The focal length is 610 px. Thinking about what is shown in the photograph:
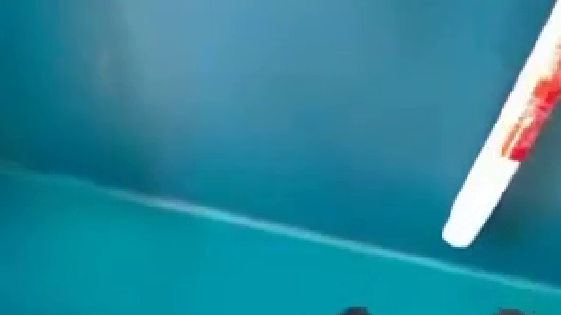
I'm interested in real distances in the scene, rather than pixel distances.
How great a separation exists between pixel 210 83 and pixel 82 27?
42 millimetres

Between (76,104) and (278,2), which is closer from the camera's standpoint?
(278,2)

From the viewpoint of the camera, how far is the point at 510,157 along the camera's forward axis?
0.479ft

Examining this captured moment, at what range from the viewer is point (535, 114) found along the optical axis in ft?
0.456

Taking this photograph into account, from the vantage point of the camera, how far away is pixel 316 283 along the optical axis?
0.572 ft

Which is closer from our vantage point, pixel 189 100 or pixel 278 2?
pixel 278 2

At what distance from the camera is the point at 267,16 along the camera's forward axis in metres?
0.171

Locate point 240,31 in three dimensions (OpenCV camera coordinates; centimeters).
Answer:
(-1.0, -3.4, 17.6)

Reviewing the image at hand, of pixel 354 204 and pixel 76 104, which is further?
pixel 76 104

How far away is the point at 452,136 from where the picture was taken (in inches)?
6.36

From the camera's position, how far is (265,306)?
168 millimetres

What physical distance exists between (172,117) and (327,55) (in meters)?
0.056

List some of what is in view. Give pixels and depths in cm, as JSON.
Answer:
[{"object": "red-and-white marker", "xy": [560, 70], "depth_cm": 13.3}]

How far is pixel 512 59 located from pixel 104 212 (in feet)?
0.450

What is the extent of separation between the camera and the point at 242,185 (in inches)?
7.75

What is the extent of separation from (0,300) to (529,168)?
14.7 cm

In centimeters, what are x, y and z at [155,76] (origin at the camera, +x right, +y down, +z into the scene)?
(-3.6, -2.3, 19.4)

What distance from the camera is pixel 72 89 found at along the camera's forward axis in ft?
0.684
